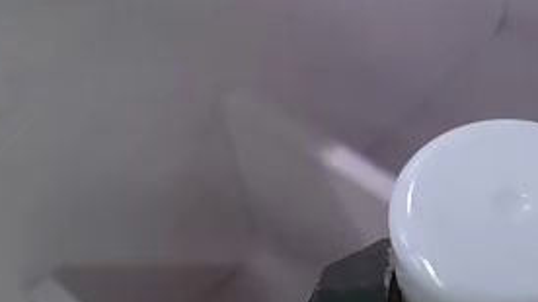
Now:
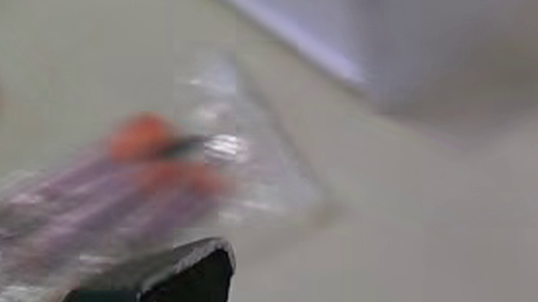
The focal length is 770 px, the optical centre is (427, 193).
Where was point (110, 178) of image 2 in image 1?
out of view
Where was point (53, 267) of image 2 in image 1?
out of view
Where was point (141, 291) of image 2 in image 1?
on the gripper
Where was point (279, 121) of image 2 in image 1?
out of view
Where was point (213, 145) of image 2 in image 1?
out of view
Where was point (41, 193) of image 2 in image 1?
out of view
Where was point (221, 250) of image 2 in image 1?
on the gripper
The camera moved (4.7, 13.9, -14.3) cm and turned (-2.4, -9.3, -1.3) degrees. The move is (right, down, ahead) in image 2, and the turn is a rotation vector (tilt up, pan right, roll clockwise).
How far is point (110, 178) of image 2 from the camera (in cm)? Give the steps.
In image 1: out of view, so can't triangulate
Estimated depth ≈ 29.2 cm
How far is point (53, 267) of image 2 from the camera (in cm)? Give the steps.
In image 1: out of view, so can't triangulate
Estimated depth ≈ 27.2 cm
